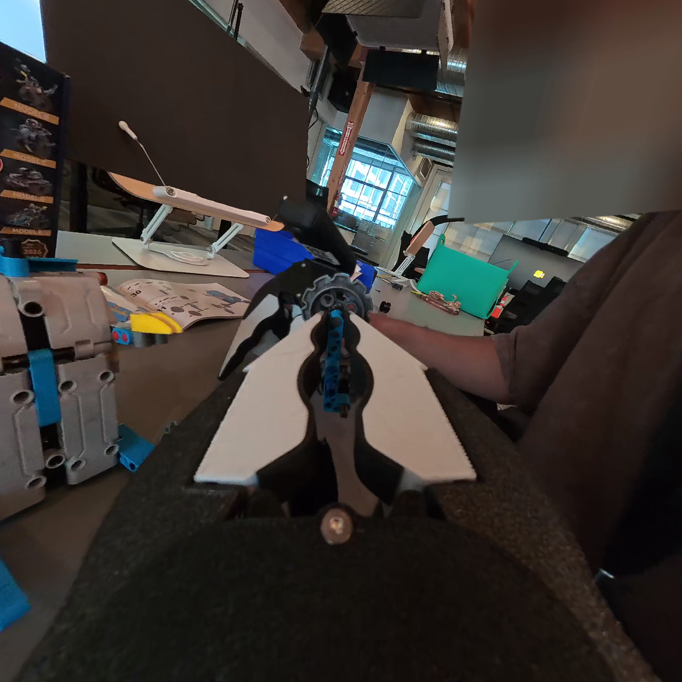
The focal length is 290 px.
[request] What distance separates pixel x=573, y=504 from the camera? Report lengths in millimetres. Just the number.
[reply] 197
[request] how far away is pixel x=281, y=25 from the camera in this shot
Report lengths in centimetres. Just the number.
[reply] 387.0
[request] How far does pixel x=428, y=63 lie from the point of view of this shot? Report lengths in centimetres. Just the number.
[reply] 78.0
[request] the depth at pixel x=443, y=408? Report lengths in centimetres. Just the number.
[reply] 8.1
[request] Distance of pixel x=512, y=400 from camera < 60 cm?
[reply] yes
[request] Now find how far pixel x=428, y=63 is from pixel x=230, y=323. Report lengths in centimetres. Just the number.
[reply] 90.7
